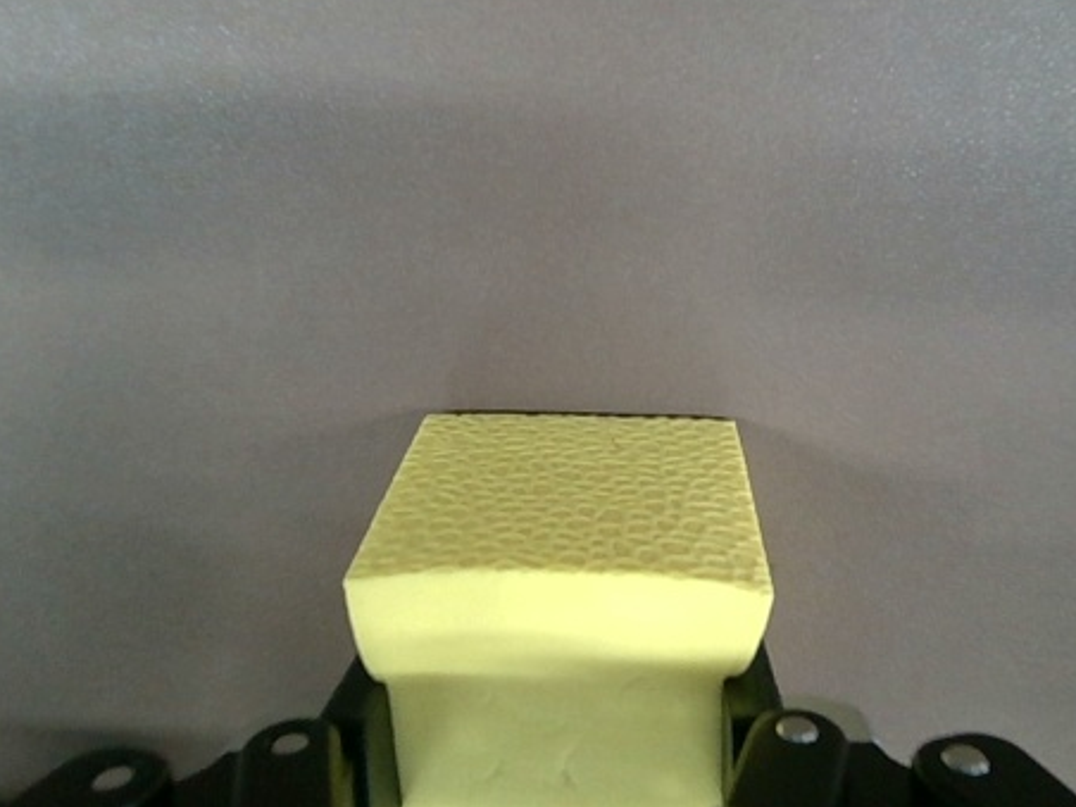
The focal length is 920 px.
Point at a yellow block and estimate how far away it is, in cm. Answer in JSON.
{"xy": [560, 572], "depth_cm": 12.5}
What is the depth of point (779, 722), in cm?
11.7
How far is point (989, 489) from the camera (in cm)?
18.7
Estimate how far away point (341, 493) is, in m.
0.19
